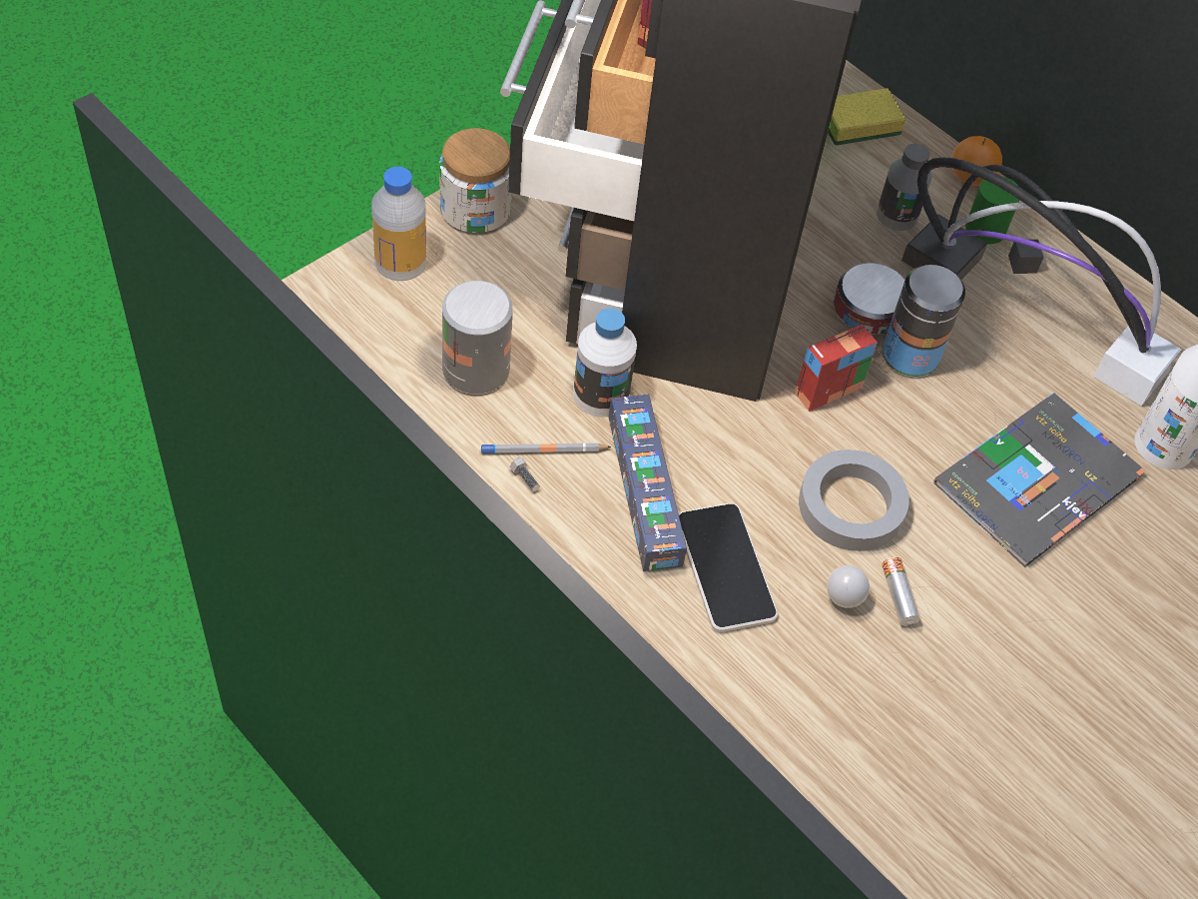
Depth of the sponge located at [866, 117] minus depth of the point at [814, 396]?
Options: 0.27 m | 0.09 m | 0.16 m | 0.46 m
Answer: 0.27 m
What's the camera's distance to the box located at [835, 367]?
Options: 1.74 m | 2.84 m
Answer: 1.74 m
I want to know how far the box located at [835, 367] is from the point at [178, 79].
Options: 1.98 m | 1.32 m
Answer: 1.98 m
How far away does the point at [178, 79] sit from the point where this was shot?
Options: 6.98 m | 1.52 m | 3.26 m
Answer: 3.26 m
Compare the bolt located at [524, 472] with the point at [892, 131]: which one is closer to the camera?
Options: the point at [892, 131] | the bolt located at [524, 472]
Answer: the bolt located at [524, 472]
Next, the distance between the sponge located at [866, 117] and the bottle located at [903, 190].
Options: 0.17 m | 0.08 m
Answer: 0.17 m
